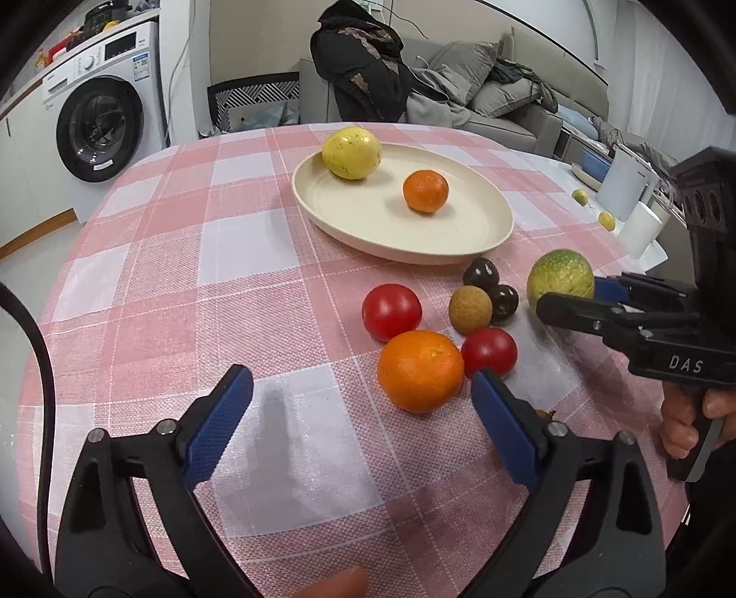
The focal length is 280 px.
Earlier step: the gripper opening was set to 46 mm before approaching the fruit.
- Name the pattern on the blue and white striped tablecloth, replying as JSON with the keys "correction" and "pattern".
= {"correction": "The tablecloth is pink and white, not blue and white, and it isn't striped.", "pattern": "checked"}
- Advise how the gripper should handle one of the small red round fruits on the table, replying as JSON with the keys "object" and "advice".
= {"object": "small red round fruit", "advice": "Close the jaws slowly around its sides with light force, since it could bruise or burst, and avoid knocking the fruit next to it."}
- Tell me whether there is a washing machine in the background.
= Yes, a white washing machine with a dark round door is in the background.
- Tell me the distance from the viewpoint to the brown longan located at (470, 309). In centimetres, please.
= 14.8
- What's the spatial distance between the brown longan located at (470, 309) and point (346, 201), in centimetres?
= 14.6
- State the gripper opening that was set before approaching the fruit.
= The gripper opening was set to 46 mm.
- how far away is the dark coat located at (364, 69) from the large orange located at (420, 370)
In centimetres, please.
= 91.9
